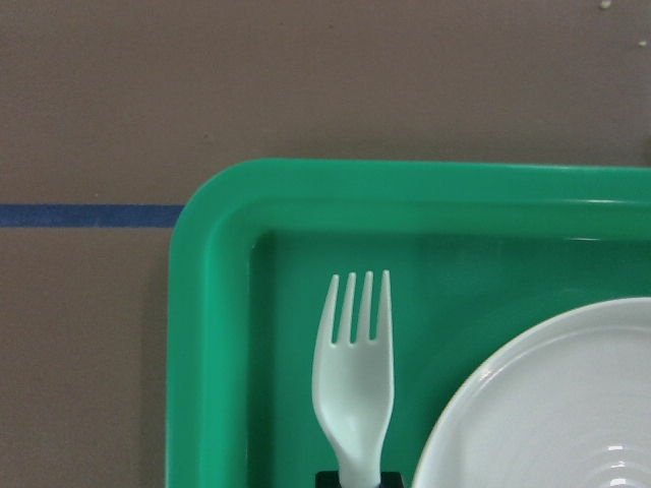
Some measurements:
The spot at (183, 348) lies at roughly 16.4 centimeters from the camera.
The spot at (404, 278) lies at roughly 19.5 centimeters from the camera.
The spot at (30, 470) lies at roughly 19.5 centimeters from the camera.
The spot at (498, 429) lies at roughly 18.7 centimeters from the camera.
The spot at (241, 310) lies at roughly 19.2 centimeters from the camera.
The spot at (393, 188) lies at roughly 16.1 centimeters from the camera.
